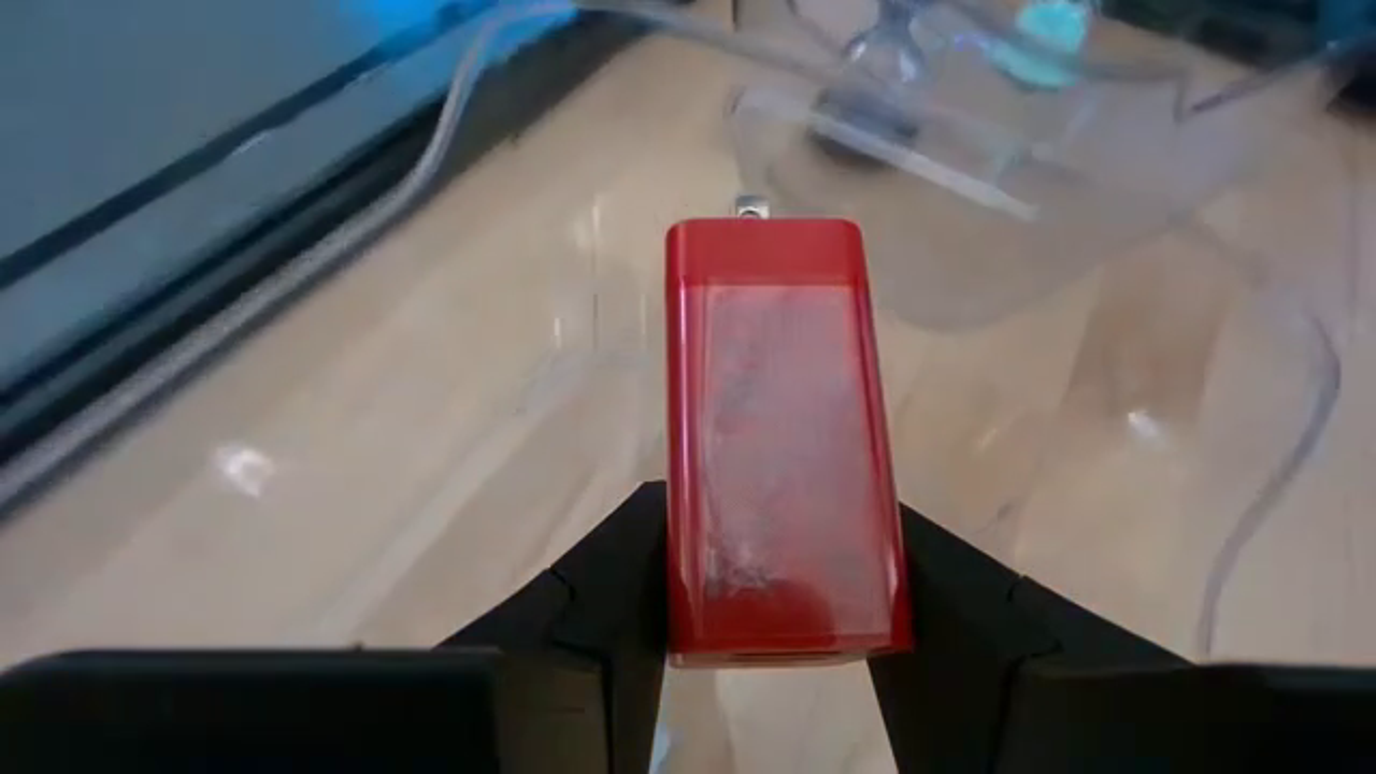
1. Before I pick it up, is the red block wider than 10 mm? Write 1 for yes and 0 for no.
1
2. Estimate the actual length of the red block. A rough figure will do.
55 mm
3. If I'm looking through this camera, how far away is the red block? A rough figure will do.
81 mm
